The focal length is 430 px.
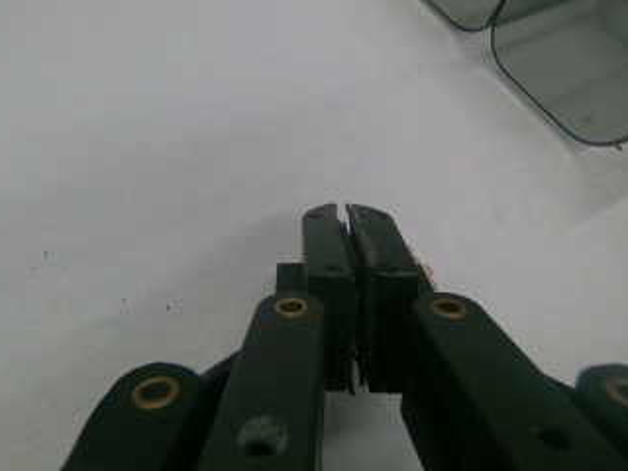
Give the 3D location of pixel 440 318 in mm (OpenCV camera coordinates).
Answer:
(20, 13, 68)

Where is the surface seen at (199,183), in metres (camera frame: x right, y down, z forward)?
(-0.033, -0.015, 0.123)

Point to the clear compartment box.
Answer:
(591, 79)

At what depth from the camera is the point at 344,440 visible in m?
0.096

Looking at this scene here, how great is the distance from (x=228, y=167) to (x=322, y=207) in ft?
0.110

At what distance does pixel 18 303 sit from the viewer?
0.101 m

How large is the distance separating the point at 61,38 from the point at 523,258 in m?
0.165

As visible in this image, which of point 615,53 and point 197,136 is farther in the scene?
point 615,53

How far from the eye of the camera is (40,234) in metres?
0.109

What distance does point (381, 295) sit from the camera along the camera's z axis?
0.246 feet

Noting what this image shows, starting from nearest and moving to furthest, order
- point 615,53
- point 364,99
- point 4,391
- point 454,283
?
point 4,391
point 454,283
point 364,99
point 615,53

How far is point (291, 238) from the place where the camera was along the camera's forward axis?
118mm

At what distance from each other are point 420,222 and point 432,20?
0.306ft

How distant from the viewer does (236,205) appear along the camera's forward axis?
0.121 metres

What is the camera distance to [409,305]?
76mm

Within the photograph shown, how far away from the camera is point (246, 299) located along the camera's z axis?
0.108m

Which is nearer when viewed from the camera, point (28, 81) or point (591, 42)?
point (28, 81)

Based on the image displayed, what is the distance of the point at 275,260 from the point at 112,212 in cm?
4.7
